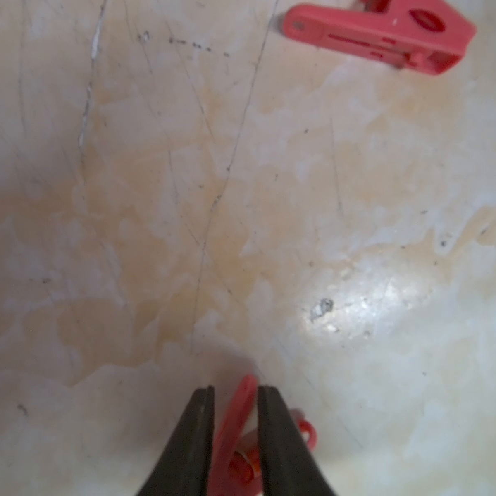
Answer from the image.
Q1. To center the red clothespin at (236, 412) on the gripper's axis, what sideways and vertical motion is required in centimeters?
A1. Roughly 0.1 cm to the right and 0.6 cm down.

